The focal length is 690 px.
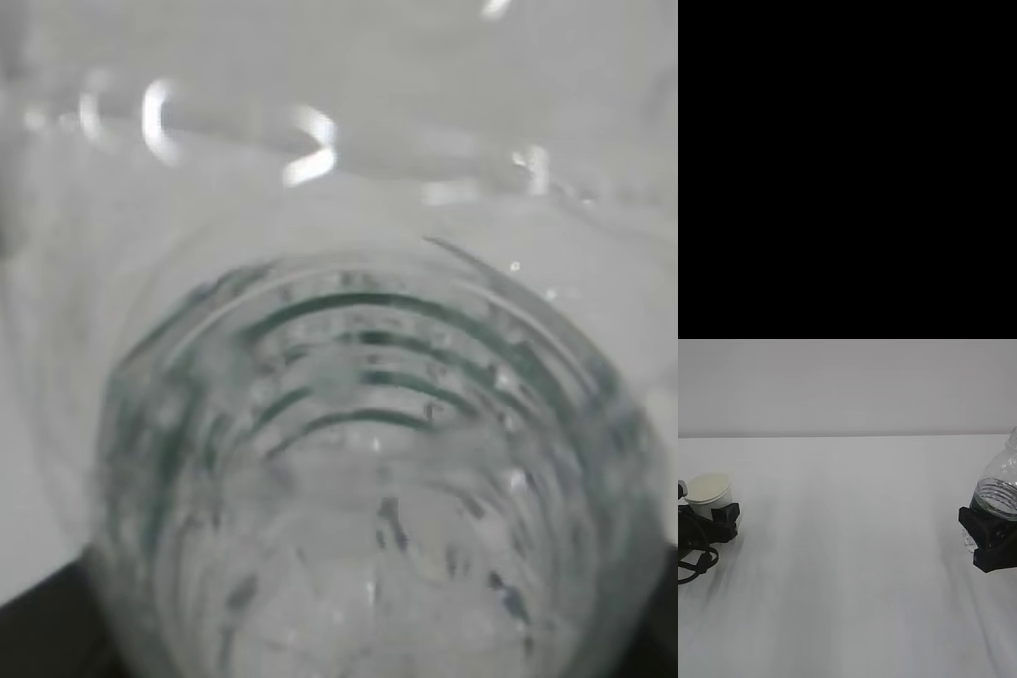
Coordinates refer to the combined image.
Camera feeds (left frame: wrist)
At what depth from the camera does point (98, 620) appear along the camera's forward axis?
0.071 meters

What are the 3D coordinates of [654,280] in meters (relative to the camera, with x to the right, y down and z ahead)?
(0.175, -0.032, 0.376)

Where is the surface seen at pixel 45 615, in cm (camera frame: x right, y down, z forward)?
(-2.9, 2.7, 7.2)

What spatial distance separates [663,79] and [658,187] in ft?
0.208

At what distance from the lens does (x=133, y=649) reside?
0.071m

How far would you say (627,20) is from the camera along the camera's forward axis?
1.209 feet

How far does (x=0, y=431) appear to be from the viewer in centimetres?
31.0

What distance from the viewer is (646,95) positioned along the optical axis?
0.388m

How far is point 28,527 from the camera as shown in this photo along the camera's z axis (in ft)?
0.881

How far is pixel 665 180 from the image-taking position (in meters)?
0.411

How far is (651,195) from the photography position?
41.2cm

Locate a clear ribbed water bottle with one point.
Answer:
[376,468]
